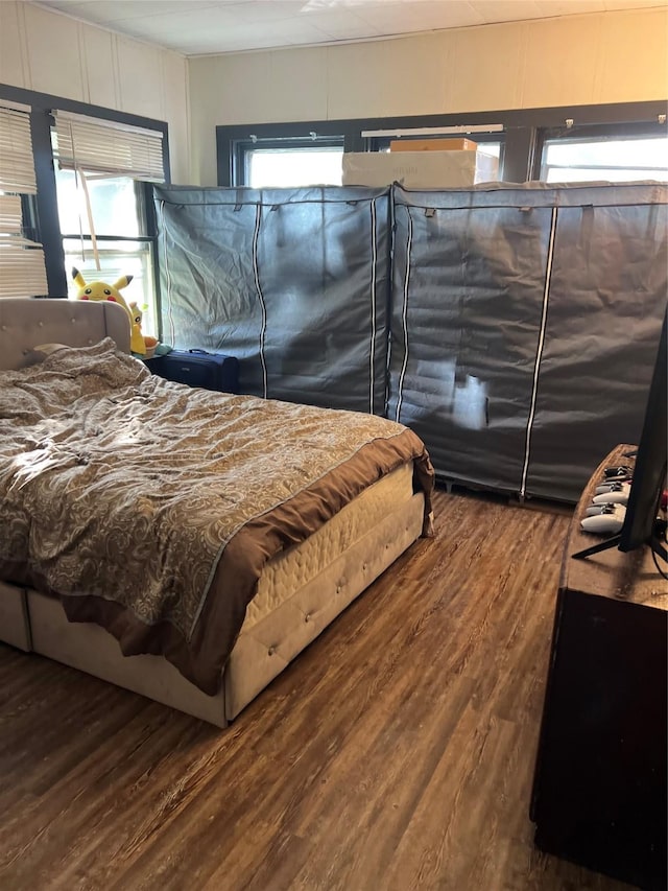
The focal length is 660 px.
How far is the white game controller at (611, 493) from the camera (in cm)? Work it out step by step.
Edge pixels: (592, 497), (628, 497)
Physical size: about 10.9 cm
Apparent size = 628 - 592 = 36 px
Distance from the camera = focal length * physical size / apparent size = 660 * 10.9 / 36 = 199.8 cm
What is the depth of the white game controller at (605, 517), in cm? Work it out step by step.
Edge pixels: (581, 520), (624, 520)
Physical size: about 12.0 cm
Apparent size = 624 - 581 = 43 px
Distance from the camera = focal length * physical size / apparent size = 660 * 12.0 / 43 = 184.2 cm
